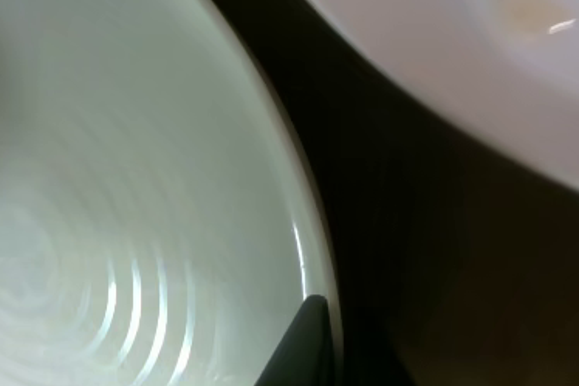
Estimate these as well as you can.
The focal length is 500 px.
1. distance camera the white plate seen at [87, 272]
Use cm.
12.8 cm.
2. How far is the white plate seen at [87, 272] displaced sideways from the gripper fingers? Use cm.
6.4 cm left.
